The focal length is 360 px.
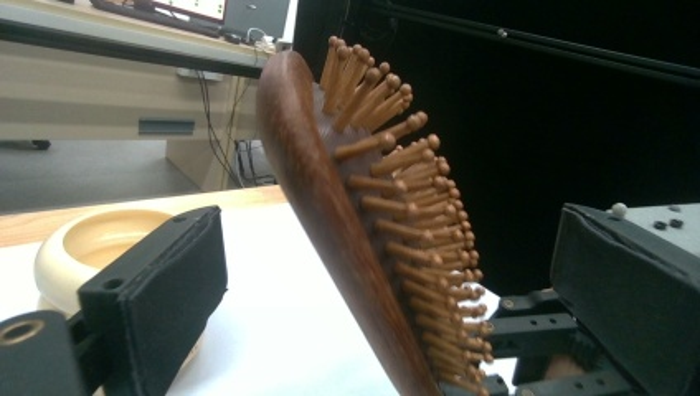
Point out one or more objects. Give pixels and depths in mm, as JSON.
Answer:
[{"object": "bowl", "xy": [101, 240], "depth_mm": 243}]

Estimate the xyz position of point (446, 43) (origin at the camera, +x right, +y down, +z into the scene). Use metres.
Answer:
(0.340, -0.537, 1.244)

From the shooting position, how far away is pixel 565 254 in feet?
0.294

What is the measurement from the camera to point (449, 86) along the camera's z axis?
1.268m

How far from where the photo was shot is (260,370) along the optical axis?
28.3cm

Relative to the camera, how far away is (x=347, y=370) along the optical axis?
12.08 inches

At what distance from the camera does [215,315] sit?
321 millimetres

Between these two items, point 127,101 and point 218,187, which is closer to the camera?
point 127,101

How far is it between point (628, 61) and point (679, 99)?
14.7 cm

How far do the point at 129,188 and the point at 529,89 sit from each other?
1661mm

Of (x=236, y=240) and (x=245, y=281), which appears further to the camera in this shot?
(x=236, y=240)

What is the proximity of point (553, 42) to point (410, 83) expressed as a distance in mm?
518

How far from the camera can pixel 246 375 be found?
10.89 inches

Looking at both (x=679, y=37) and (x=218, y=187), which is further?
(x=218, y=187)

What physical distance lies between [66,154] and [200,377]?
1.985 meters

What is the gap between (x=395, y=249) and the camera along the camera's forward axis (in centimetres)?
9.5

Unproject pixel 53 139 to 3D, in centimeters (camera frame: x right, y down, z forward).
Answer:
(-98.9, -19.3, 118.5)

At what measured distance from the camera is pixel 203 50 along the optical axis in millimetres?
1341
